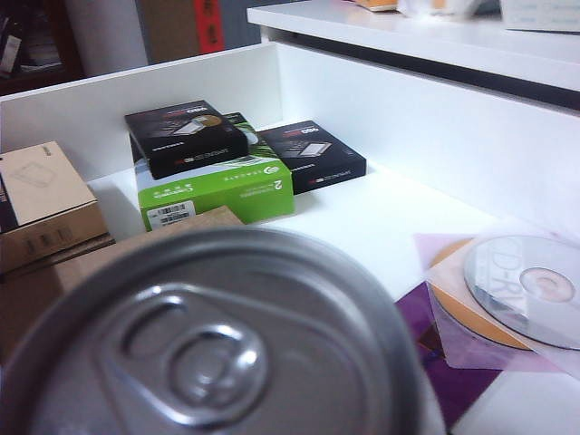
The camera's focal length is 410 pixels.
Need depth of the green box near 217,191 from the camera.
1. 68.4 cm
2. 37.2 cm
2.

In this image, which is closer: point 16,148 or point 451,286?
1. point 451,286
2. point 16,148
1.

Estimate the camera's range to point 442,329.
1. 16.3 cm
2. 29.0 cm
3. 51.4 cm
2.

For this image, is the camera closer to point 261,38 or not, when compared with point 120,256?
1. No
2. Yes
1.

closer one? point 507,290 / point 342,45
1. point 342,45
2. point 507,290
2.

Based on this photo, what's the distance between point 120,256 and the green box near 217,191?
1. 10.3 cm
2. 6.2 cm
1.

